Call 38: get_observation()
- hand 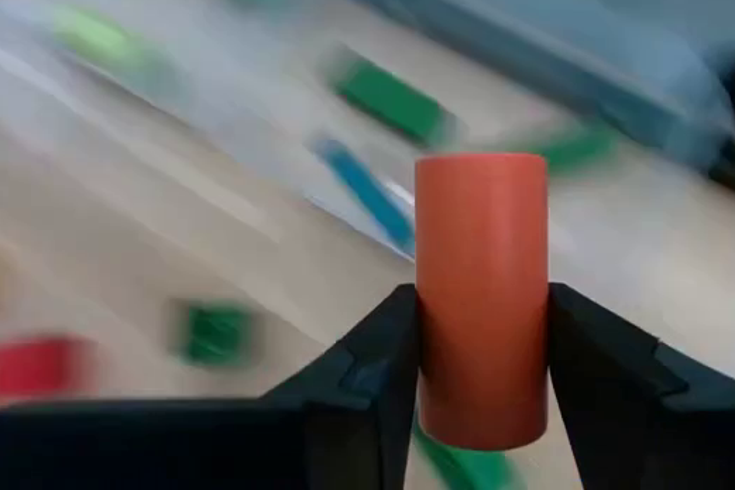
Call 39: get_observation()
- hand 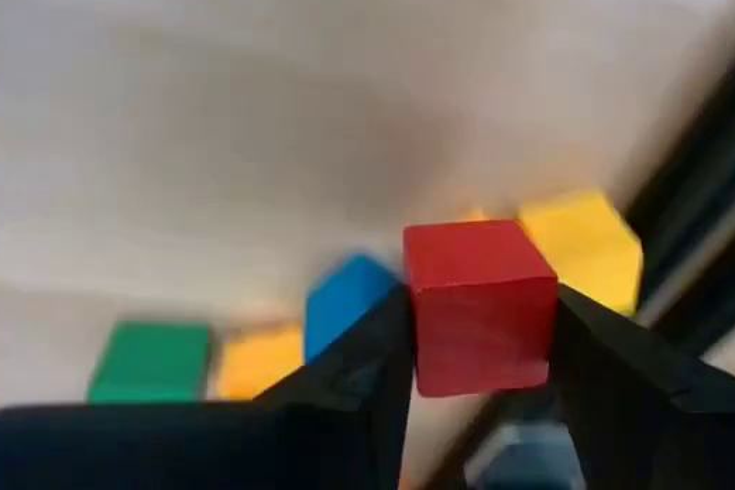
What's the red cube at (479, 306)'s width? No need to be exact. The true width of the red cube at (479, 306) is 29 millimetres.
